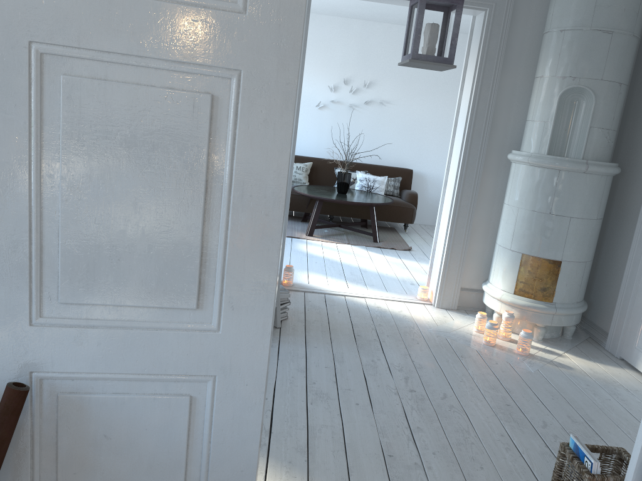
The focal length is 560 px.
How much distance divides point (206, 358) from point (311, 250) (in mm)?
4695

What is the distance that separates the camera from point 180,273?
50.3 inches

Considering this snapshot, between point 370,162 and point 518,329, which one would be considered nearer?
point 518,329

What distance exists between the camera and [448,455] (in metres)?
2.51

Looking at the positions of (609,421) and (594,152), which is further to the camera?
(594,152)

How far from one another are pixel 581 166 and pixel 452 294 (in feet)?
4.66

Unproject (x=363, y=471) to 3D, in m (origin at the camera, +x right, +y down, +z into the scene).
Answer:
(0.18, 0.93, 2.32)

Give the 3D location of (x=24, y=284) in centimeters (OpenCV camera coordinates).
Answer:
(-65, 7, 122)

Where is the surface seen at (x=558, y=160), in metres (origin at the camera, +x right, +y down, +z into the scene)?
(1.62, -0.62, 3.79)

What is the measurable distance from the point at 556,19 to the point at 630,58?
56 centimetres

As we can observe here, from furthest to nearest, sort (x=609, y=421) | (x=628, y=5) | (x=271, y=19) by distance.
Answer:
(x=628, y=5) > (x=609, y=421) > (x=271, y=19)

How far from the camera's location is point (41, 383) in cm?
129

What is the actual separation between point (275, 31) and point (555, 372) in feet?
10.3

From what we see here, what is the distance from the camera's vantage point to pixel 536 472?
8.10 feet

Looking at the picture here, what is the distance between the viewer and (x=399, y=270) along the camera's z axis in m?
5.64

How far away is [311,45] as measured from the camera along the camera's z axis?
7891 mm

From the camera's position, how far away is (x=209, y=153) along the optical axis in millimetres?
1229

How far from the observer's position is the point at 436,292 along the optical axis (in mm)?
4617

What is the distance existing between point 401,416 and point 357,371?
1.63 ft

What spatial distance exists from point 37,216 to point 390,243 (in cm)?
585

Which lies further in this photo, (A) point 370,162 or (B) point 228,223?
(A) point 370,162

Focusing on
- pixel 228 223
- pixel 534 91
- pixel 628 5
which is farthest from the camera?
pixel 534 91

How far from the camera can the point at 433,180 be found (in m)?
8.41
